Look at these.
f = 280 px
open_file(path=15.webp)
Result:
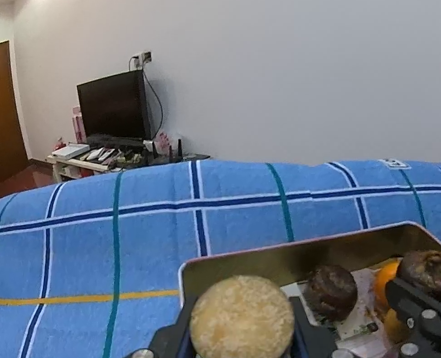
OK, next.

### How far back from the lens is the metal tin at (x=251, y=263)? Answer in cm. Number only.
18.0

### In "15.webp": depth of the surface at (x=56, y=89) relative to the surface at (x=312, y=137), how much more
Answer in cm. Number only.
123.3

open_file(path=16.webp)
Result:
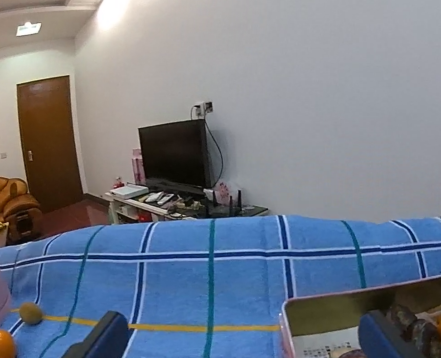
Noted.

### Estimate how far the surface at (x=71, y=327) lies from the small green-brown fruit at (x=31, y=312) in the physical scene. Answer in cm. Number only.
6.0

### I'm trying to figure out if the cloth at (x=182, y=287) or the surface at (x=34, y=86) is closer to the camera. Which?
cloth at (x=182, y=287)

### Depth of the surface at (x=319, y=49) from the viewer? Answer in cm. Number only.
119.9

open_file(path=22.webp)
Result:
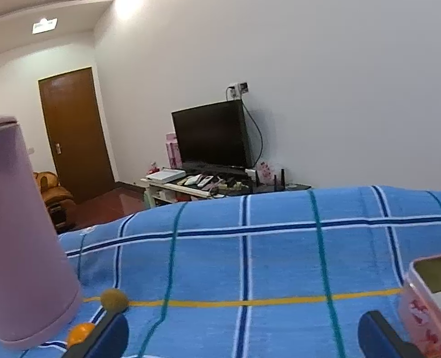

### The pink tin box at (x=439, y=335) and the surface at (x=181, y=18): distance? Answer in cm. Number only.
247.9

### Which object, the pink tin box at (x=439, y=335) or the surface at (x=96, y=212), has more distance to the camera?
surface at (x=96, y=212)

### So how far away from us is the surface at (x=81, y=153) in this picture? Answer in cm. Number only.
395.8

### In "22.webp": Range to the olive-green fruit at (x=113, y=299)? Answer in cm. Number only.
24.7

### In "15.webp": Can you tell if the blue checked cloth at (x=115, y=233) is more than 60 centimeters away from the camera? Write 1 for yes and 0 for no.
0

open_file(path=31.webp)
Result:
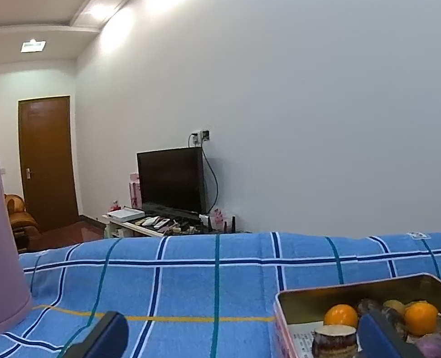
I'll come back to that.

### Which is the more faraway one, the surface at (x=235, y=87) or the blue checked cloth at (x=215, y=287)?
surface at (x=235, y=87)

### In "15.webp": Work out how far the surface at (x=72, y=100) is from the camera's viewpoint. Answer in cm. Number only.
230.9

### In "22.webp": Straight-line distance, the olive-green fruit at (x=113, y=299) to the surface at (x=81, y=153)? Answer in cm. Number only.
429.0

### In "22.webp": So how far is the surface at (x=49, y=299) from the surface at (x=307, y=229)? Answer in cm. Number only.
28.3

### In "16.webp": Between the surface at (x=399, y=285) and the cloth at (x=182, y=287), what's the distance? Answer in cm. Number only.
20.8

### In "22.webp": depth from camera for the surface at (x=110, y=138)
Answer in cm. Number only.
415.3

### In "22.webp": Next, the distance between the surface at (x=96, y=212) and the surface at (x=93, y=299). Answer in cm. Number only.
344.5

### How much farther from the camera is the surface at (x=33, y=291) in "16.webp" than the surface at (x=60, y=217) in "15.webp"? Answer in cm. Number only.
3.9

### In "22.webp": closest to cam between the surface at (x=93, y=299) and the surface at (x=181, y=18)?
surface at (x=93, y=299)

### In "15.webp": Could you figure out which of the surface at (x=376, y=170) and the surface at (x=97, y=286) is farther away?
surface at (x=376, y=170)

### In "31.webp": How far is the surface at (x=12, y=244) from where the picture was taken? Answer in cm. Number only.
29.8

